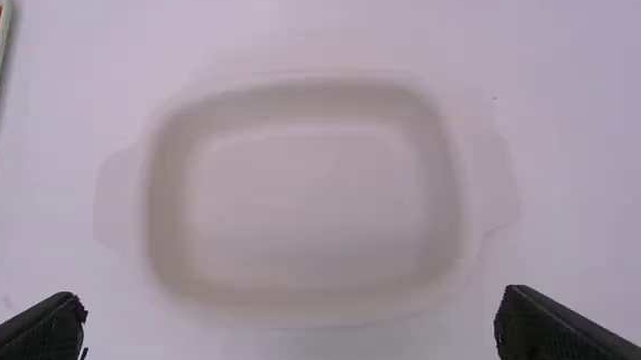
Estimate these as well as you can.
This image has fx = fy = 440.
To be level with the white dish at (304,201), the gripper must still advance 16.7 centimetres.
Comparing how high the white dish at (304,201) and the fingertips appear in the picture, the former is higher.
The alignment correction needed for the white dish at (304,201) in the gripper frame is 0.9 centimetres to the right and 7.5 centimetres down.
